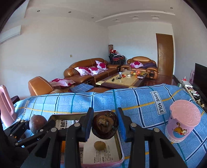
(1) The point at x=87, y=105 is how far from the camera?
Solution: approximately 264 mm
(2) Farther one, the small brown fruit at pixel x=99, y=145 or the dark brown fruit at pixel x=105, y=126?
Solution: the small brown fruit
(3) Guess how far the point at x=161, y=87 is from the lens.
Solution: approximately 279 mm
(4) What is the distance between the point at x=137, y=43 and the small brown fruit at pixel x=99, y=145, measured point to point?
Solution: approximately 4269 mm
